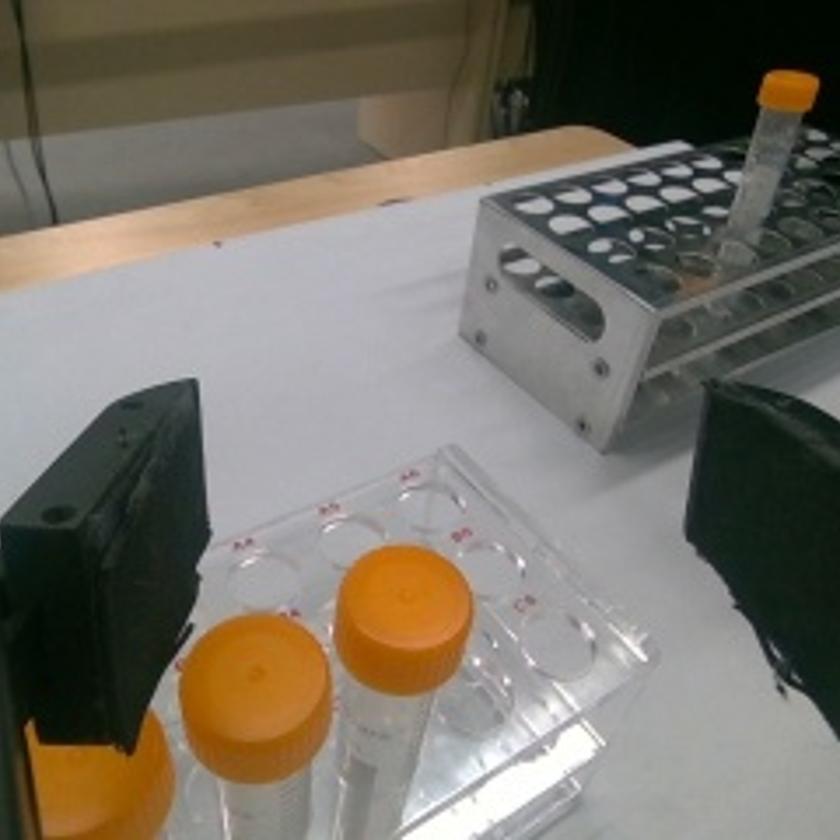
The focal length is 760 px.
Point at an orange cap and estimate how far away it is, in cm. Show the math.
Position in the image: (404, 603)
Edge pixels: (402, 547), (402, 694)
Span in the image = 694 - 547 = 147 px
Actual span ≈ 2.2 cm
Distance = focal length × actual span / span in the image = 760 × 2.2 / 147 = 11.4 cm
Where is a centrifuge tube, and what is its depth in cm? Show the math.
Position in the image: (789, 89)
Edge pixels: (721, 262), (796, 70)
Span in the image = √((796 - 721)² + (262 - 70)²) = 206 px
Actual span ≈ 8.4 cm
Distance = focal length × actual span / span in the image = 760 × 8.4 / 206 = 31.0 cm
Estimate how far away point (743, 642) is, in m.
0.255
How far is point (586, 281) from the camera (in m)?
0.298
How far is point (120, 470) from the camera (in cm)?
7.7
